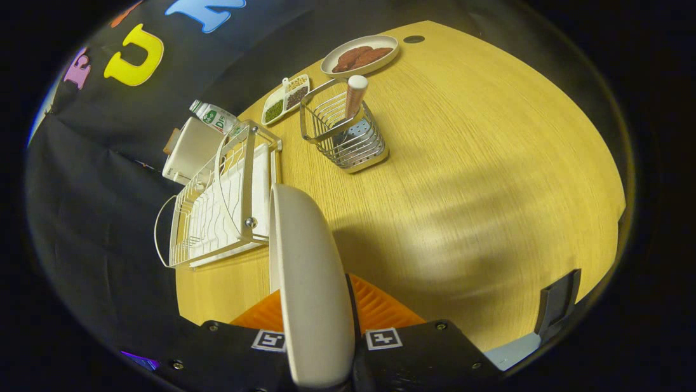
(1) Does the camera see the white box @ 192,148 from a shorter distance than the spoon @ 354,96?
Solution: no
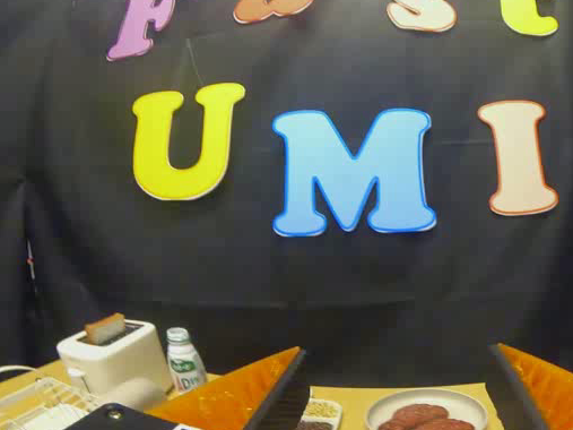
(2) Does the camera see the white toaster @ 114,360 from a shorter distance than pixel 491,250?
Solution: yes
